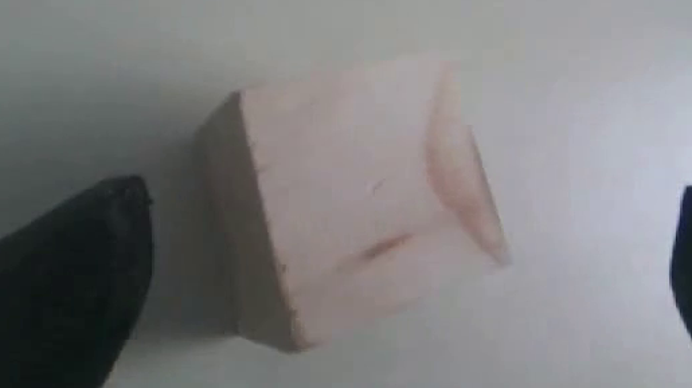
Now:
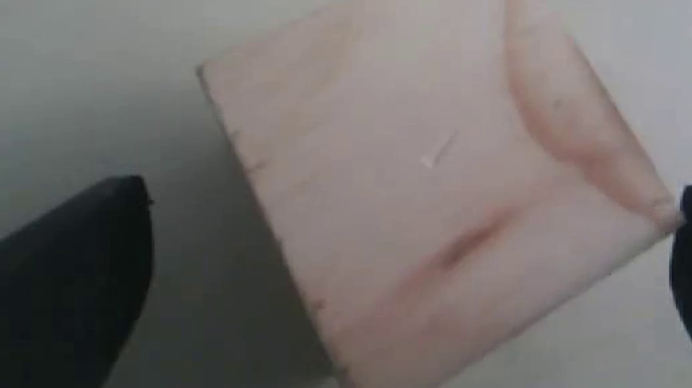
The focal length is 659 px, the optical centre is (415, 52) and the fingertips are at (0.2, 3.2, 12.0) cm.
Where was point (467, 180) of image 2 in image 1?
[389, 207]
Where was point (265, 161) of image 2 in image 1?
[268, 167]
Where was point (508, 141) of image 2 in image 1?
[417, 189]
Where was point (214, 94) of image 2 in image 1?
[245, 115]
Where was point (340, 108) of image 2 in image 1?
[322, 142]
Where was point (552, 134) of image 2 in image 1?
[445, 191]
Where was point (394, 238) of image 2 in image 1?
[338, 234]
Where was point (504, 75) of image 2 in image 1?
[424, 147]
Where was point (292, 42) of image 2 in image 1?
[298, 91]
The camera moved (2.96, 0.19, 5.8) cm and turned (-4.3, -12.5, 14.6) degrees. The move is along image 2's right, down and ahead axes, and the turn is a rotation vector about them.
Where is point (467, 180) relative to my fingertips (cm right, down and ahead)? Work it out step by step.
Match in image 1: (389, 207)
Lens distortion: small
With the camera's turn undone = (389, 207) rotated by (4.3, 12.5, -14.6) degrees = (566, 142)
Disparity in x = 566 - 467 = 99 px
Pixels from centre = 566 - 415 = 151 px
Depth = (focal length × move right - pixels from centre × move ahead) / disparity = (659 × 2.96 - 151 × 5.8) / 99 = (1950.64 - 875.8) / 99 = 1074.84 / 99 = 10.9 cm
Right of the camera = (x - centre x) × depth / focal length = (467 - 415) × 10.9 / 659 = 0.9 cm
Down from the camera = (y - centre y) × depth / focal length = (180 - 52) × 10.9 / 659 = 2.1 cm
From the fingertips = (right, down, depth) - fingertips = (0.9, 2.1, 10.9) - (0.2, 3.2, 12.0) = (0.7, -1.1, -1.1) cm
Between the fingers? maybe
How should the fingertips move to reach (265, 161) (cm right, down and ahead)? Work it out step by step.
Match in image 1: (268, 167)
Lens distortion: small
With the camera's turn undone = (268, 167) rotated by (4.3, 12.5, -14.6) degrees = (440, 129)
Disparity in x = 440 - 265 = 175 px
Pixels from centre = 440 - 415 = 25 px
Depth = (focal length × move right - pixels from centre × move ahead) / disparity = (659 × 2.96 - 25 × 5.8) / 175 = (1950.64 - 145) / 175 = 1805.64 / 175 = 10.3 cm
Right of the camera = (x - centre x) × depth / focal length = (265 - 415) × 10.3 / 659 = -2.3 cm
Down from the camera = (y - centre y) × depth / focal length = (161 - 52) × 10.3 / 659 = 1.7 cm
From the fingertips = (right, down, depth) - fingertips = (-2.3, 1.7, 10.3) - (0.2, 3.2, 12.0) = (-2.5, -1.5, -1.7) cm
Between the fingers? no
